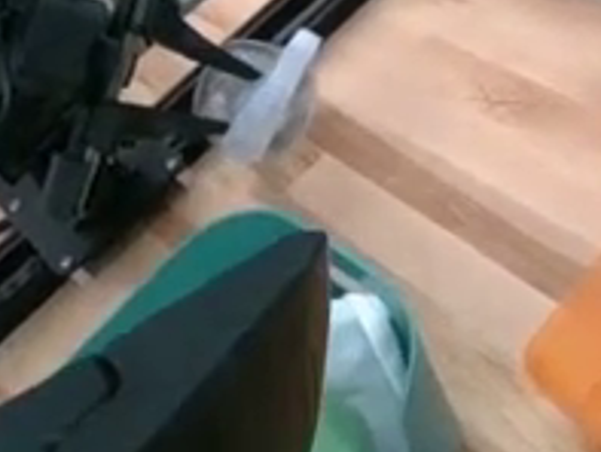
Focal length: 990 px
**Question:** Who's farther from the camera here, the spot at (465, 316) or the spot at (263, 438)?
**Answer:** spot at (465, 316)

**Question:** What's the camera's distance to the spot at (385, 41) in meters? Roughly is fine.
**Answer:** 0.82

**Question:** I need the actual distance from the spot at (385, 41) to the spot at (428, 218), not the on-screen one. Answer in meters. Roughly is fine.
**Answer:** 0.20

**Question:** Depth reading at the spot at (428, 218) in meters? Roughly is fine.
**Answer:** 0.68

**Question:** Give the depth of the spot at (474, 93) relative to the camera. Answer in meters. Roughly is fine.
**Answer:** 0.73

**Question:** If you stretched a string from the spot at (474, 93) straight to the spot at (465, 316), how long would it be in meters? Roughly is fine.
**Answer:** 0.19

